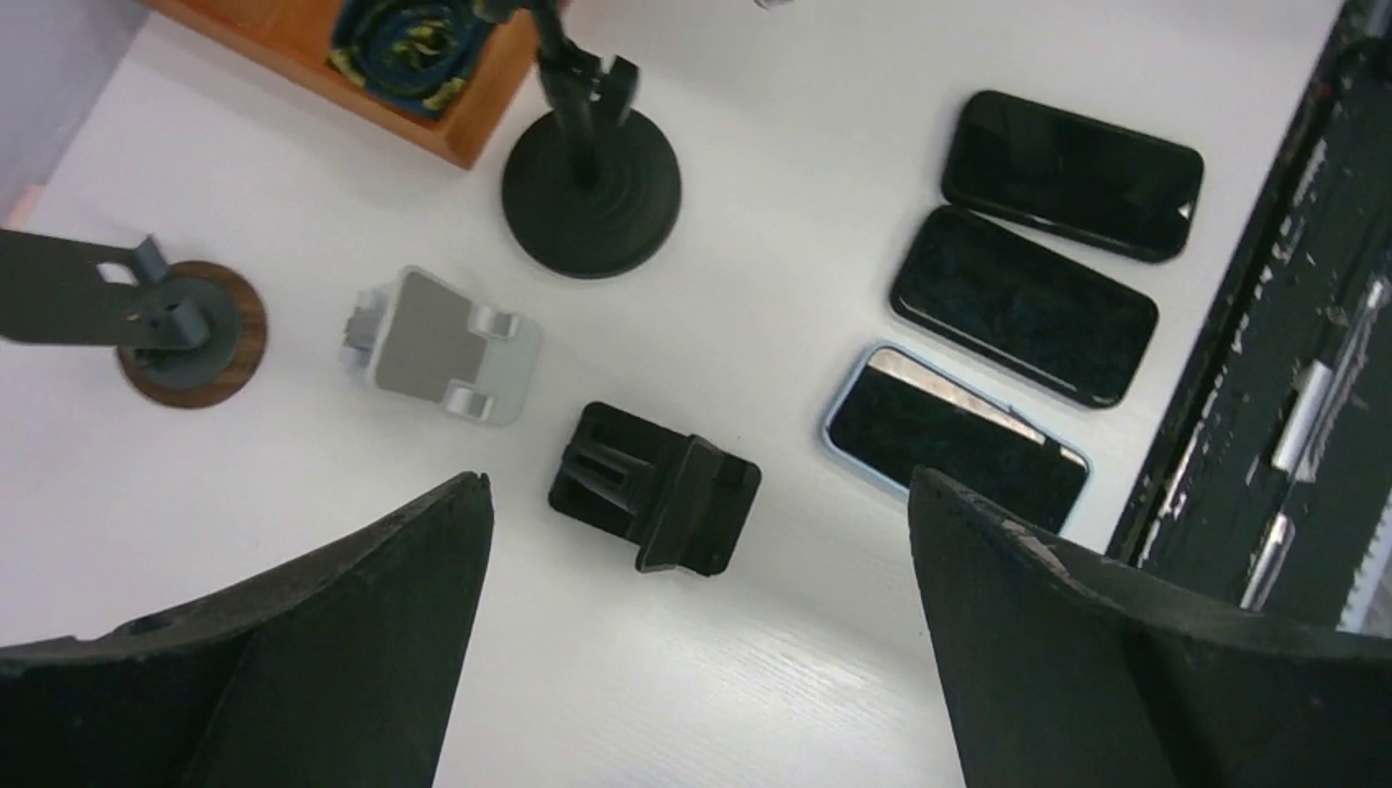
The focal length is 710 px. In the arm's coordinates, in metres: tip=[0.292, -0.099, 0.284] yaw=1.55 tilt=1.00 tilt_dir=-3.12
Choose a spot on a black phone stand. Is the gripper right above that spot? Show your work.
Black phone stand: at (650, 485)
Where the gripper would land: (727, 480)
Error right in the image: about -0.034 m
Error up in the image: about -0.002 m
Image right, in the arm's axes = (cos(yaw), sin(yaw)) = (cos(1.55), sin(1.55)) = (0.021, 1.000)
Image up, in the arm's axes = (-sin(yaw), cos(yaw)) = (-1.000, 0.021)
Move = error right * image right + error up * image up = -0.034 * (0.021, 1.000) + (-0.002) * (-1.000, 0.021) = (0.001, -0.034) m
New position = tip + move = (0.292, -0.099) + (0.001, -0.034) = (0.293, -0.133) m
Length of the move = sqrt(0.001^2 + (-0.034)^2) = 0.034 m
Lined up (within 0.02 m)? 0.034 >= 0.02, so no
